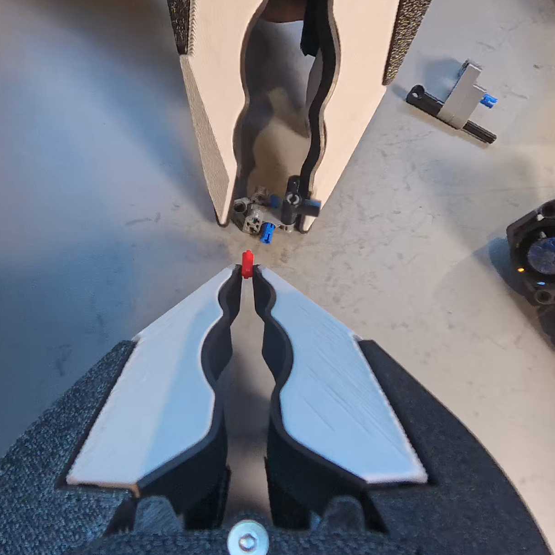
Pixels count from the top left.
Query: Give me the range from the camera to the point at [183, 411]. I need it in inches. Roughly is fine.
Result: about 3 in
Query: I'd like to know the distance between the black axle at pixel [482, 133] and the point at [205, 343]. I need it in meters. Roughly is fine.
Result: about 0.21 m
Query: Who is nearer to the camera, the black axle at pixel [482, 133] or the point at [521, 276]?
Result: the point at [521, 276]
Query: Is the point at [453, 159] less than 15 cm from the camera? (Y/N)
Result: N
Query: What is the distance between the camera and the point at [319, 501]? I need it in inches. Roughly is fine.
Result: about 3 in
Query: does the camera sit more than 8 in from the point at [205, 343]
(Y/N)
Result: N
